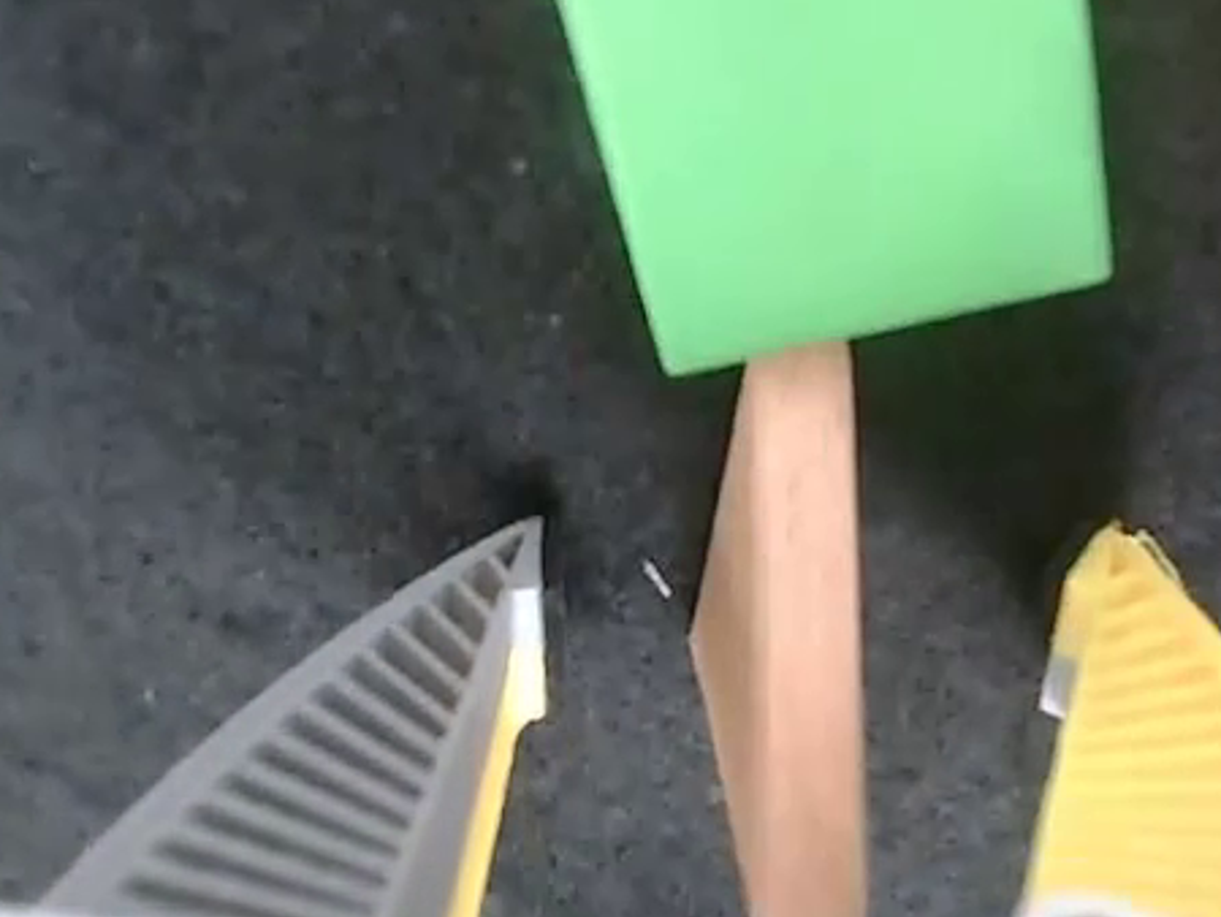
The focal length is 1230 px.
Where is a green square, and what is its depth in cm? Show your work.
Location: (831, 44)
Opposite edges: (604, 159), (1088, 26)
Size in the image = √((1088 − 604)² + (159 − 26)²) = 502 px
Real size ≈ 3.5 cm
Depth = focal length × real size ÷ size in the image = 1230 × 3.5 ÷ 502 = 8.6 cm
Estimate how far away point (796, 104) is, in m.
0.089
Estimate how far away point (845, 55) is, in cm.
8.8
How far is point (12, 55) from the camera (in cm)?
9.3
